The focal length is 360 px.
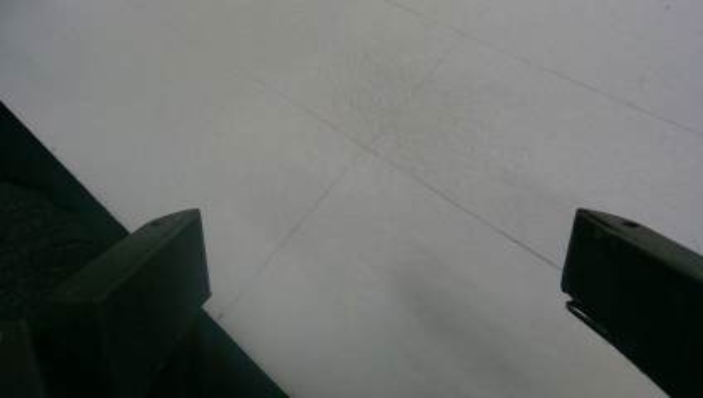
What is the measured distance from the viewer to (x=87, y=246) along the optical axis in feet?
0.596

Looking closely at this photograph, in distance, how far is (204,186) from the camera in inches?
7.56

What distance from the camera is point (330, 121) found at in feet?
0.641

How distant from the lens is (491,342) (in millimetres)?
143

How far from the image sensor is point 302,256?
169 mm

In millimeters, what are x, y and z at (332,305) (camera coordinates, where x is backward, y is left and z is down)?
(-158, 8, 47)

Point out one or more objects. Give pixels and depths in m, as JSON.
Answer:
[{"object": "cover", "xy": [385, 256], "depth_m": 0.163}]

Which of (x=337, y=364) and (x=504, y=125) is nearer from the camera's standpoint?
(x=337, y=364)

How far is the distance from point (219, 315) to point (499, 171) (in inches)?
5.78

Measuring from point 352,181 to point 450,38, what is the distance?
10.3cm

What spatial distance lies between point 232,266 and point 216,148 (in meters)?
0.069

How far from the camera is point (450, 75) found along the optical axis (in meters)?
0.195

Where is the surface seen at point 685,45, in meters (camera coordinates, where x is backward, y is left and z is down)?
(-0.181, -0.170, -0.078)

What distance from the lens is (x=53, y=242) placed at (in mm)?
179

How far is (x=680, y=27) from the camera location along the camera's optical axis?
7.30 inches

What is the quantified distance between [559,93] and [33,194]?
28.6 cm

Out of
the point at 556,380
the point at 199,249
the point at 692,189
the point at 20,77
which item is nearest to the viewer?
the point at 199,249

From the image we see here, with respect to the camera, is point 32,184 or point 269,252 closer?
point 269,252
